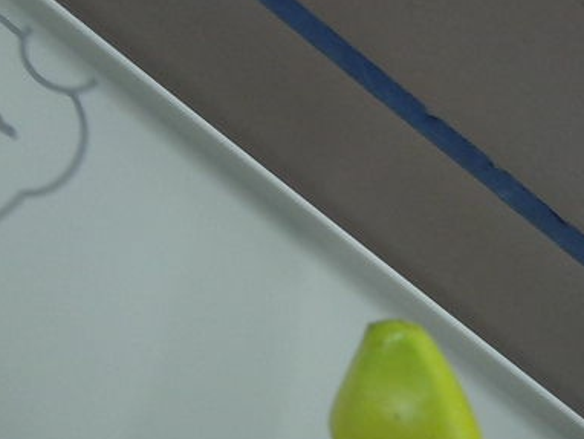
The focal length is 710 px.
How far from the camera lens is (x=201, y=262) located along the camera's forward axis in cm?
25.7

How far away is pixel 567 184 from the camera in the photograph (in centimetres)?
27.1

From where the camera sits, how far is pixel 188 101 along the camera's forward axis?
26.3 centimetres

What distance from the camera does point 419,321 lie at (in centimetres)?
25.9

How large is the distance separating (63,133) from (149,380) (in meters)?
0.091

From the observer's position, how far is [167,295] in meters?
0.255

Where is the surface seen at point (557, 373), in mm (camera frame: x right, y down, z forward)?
(100, 58, 264)

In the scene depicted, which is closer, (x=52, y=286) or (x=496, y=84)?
(x=52, y=286)

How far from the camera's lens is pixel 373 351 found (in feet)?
0.438

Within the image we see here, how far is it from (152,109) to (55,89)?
34 mm

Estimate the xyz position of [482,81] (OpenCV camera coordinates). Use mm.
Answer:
(74, -54, 273)

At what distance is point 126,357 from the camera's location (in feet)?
0.825

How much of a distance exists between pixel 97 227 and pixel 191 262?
0.035 meters

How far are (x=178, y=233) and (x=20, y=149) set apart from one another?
0.203 ft

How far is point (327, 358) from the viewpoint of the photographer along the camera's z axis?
25.7cm

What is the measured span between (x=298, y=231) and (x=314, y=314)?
3.0 cm

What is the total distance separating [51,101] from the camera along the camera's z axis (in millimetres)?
257

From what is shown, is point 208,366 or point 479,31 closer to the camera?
point 208,366

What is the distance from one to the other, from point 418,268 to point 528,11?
0.370 ft

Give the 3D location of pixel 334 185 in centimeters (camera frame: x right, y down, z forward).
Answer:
(1.6, -1.3, 26.4)
